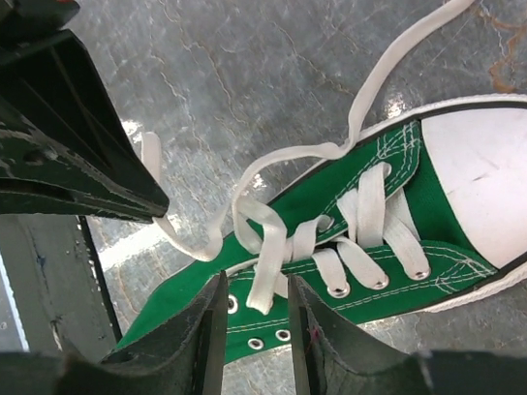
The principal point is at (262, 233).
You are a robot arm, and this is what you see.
### What is the vector from the point where the gripper's fingertips close together to the green canvas sneaker? Camera axes: x right, y up, z backward. Unit: metres.
(0.075, 0.033, -0.005)

